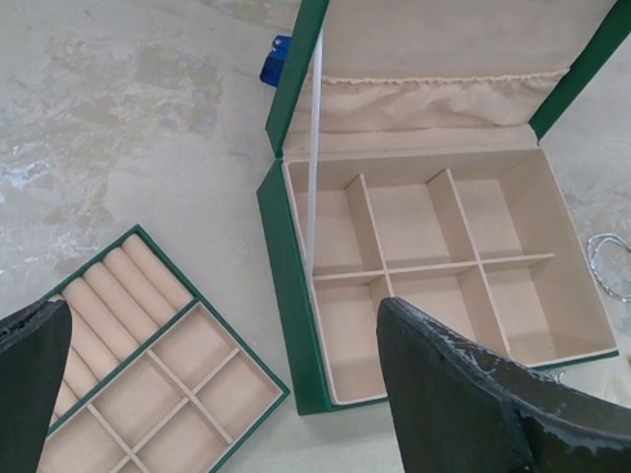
The green jewelry box located at <475, 3> lies ahead of the gripper tips, along the gripper axis, by 24 cm.
In this image, the green jewelry box located at <475, 3> sits on the gripper's right.
